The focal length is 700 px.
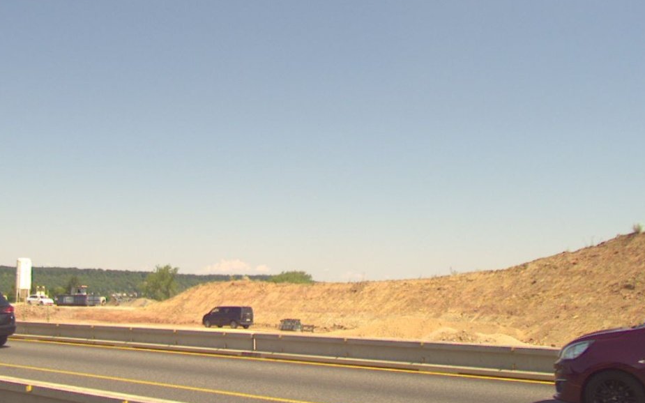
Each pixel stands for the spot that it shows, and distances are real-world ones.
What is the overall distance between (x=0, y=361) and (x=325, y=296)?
54.1 meters

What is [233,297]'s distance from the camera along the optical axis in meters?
73.4

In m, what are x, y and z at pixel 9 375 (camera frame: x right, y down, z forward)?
(-5.18, 2.79, 10.76)

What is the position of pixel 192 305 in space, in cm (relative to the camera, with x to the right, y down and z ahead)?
(-1428, 1106, 7484)

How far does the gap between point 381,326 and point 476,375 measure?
38093mm

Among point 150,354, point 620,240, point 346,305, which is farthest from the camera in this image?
point 346,305

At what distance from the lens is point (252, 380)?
10.6m

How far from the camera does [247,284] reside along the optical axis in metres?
74.8

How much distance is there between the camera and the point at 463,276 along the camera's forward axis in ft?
190

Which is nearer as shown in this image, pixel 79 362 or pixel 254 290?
pixel 79 362

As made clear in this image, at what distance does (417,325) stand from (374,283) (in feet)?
53.0

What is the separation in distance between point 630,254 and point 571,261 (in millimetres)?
4871

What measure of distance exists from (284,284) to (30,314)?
57571 mm

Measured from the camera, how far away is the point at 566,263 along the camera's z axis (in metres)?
50.4

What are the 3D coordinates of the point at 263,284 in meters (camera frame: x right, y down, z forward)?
(-6.26, 8.53, 73.71)

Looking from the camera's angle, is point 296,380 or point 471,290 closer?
point 296,380

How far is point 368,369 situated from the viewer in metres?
11.8

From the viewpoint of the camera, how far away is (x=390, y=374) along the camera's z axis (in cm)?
1145

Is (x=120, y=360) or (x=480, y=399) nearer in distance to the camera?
(x=480, y=399)

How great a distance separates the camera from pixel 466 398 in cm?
889

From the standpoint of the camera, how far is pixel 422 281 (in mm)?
61069

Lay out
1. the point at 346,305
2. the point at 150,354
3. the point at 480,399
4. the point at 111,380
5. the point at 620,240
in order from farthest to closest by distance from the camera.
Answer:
the point at 346,305 → the point at 620,240 → the point at 150,354 → the point at 111,380 → the point at 480,399

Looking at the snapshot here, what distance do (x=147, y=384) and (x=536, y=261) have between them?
4727 centimetres
